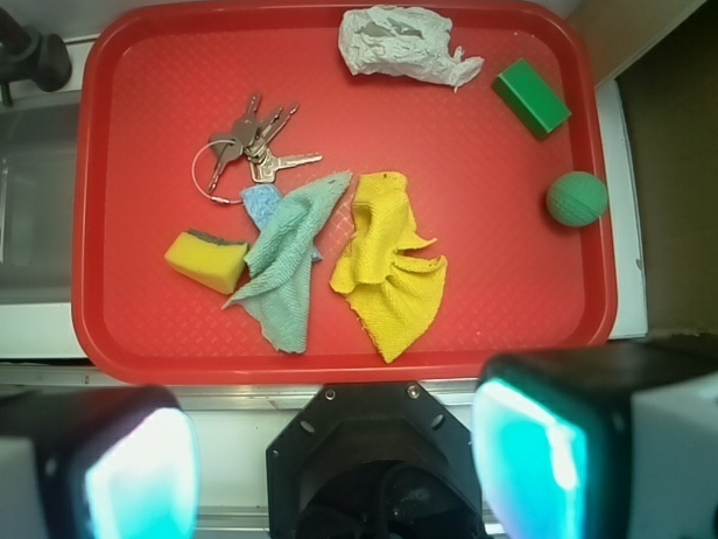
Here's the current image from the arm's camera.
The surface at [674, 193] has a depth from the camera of 28.8 centimeters.
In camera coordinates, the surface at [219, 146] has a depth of 29.9 centimeters.
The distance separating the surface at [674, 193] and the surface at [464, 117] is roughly 17.3 centimeters.
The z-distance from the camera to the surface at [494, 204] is 31.1 centimeters.
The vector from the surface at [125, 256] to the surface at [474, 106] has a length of 30.7 centimeters.
